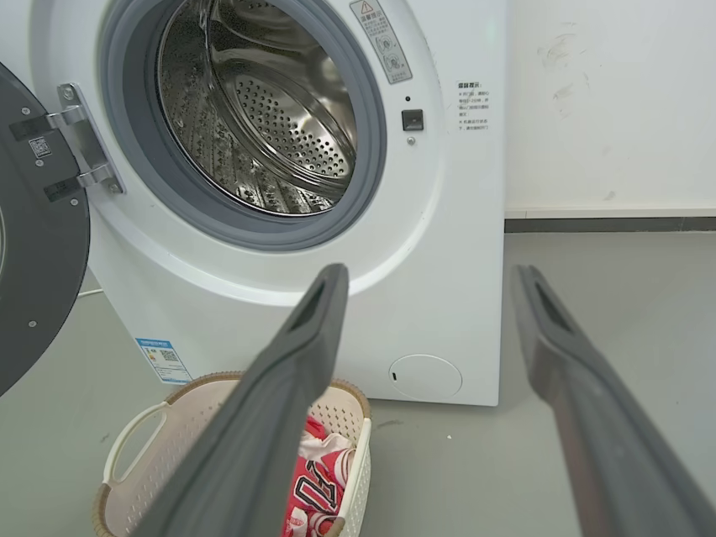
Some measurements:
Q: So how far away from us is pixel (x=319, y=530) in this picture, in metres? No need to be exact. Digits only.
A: 0.49
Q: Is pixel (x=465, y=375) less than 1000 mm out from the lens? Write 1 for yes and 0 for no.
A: 1
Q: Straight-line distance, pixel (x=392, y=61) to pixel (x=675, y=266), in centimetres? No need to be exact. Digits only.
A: 87
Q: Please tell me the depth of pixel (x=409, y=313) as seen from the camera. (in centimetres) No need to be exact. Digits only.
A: 57
